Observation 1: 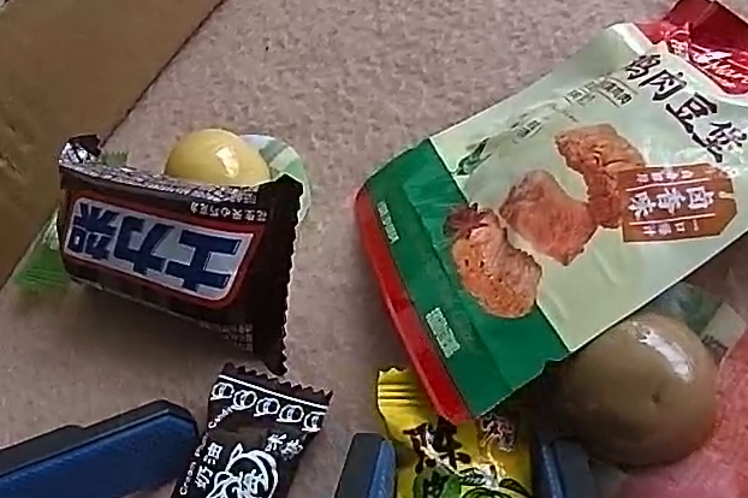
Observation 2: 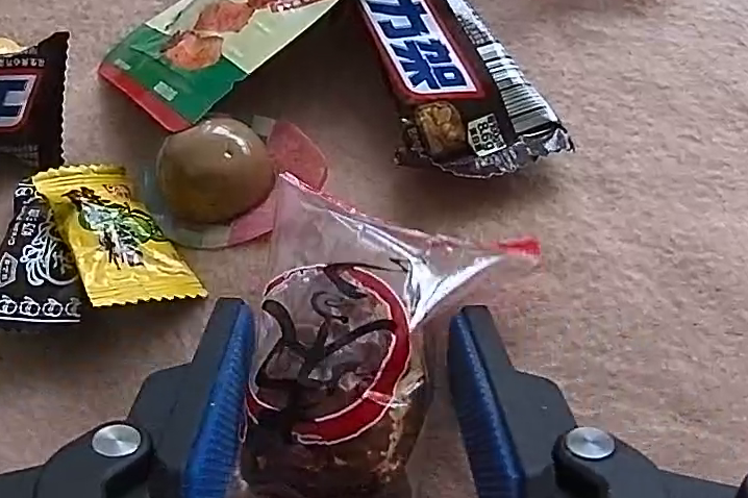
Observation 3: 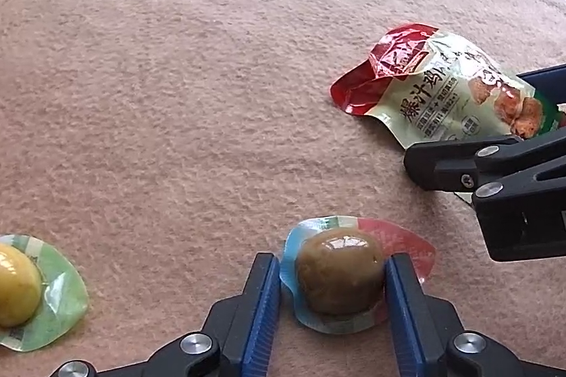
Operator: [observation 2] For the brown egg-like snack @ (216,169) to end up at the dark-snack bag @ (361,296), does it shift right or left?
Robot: right
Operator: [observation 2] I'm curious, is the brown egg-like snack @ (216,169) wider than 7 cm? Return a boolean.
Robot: false
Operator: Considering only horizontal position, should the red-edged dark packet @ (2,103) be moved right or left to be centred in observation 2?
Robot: right
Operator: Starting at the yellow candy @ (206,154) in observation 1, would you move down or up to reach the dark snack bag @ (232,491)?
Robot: down
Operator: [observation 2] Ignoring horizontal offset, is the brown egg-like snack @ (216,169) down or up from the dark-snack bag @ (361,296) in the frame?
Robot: up
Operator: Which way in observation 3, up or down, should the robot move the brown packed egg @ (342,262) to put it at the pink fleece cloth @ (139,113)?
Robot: up
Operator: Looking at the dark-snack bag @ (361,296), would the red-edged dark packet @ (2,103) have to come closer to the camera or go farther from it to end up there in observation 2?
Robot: closer
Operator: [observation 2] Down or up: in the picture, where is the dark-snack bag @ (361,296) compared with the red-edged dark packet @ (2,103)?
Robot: down
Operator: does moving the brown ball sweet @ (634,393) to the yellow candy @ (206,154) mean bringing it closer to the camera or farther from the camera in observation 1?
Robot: farther
